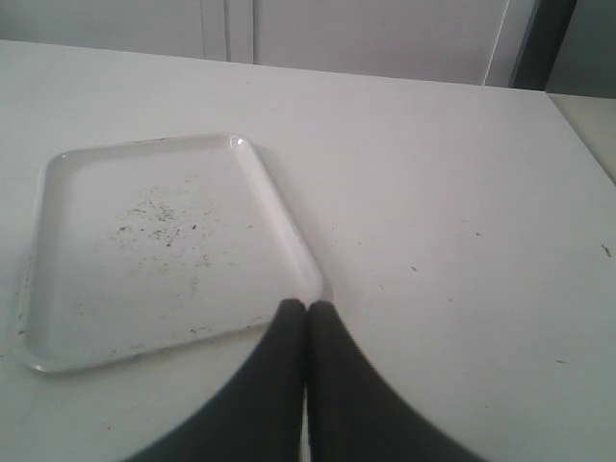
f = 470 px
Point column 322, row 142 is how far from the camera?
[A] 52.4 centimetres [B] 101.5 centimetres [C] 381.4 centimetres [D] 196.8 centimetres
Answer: [A]
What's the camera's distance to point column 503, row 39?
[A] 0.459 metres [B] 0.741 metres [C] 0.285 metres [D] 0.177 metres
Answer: [B]
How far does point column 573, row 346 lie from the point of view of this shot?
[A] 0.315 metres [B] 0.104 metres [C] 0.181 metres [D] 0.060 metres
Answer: [A]
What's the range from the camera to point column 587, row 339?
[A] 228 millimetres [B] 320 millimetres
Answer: [B]
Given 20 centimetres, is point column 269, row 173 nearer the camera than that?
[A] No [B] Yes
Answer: [A]
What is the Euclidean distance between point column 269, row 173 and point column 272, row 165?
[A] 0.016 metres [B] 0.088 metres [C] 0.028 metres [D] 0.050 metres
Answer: [A]
